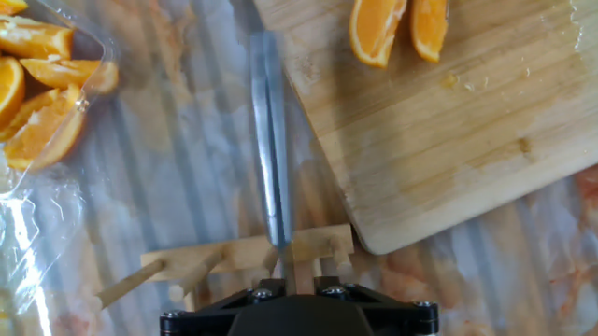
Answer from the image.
Tell me how far into the scene the spot at pixel [423, 84] sits, measured from the camera.
[1] 74.8 cm [2] 47.8 cm [3] 30.5 cm
Answer: 3
Need depth of the spot at pixel [532, 152] from the camera.
[1] 109.8 cm [2] 30.3 cm [3] 71.5 cm [4] 46.5 cm
Answer: 2
Looking at this photo, what's the depth of the spot at pixel [164, 223]?
[1] 32.8 cm [2] 47.9 cm
Answer: 1
What's the camera depth reading for the spot at pixel [233, 105]?
[1] 54.7 cm [2] 32.6 cm [3] 19.4 cm [4] 11.6 cm
Answer: 2
For the log: distance between the spot at pixel [532, 152] and the spot at pixel [164, 223]?
[1] 27.7 cm [2] 17.0 cm
Answer: 1
Tell me how far it is between the spot at pixel [233, 105] and the spot at pixel [306, 197].
[1] 9.0 cm [2] 6.4 cm [3] 12.7 cm
Answer: 1
